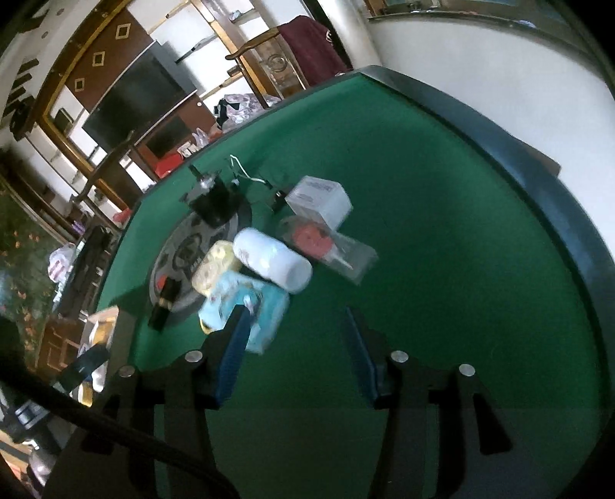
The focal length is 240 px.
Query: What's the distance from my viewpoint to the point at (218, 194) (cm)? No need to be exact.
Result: approx. 27 cm
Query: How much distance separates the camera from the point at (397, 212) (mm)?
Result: approx. 182 mm
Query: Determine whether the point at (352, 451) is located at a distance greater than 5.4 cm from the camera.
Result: yes
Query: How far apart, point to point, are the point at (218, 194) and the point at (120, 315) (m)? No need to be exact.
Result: approx. 0.23 m
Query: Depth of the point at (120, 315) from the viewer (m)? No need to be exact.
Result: approx. 0.27 m
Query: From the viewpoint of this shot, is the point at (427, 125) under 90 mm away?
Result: no
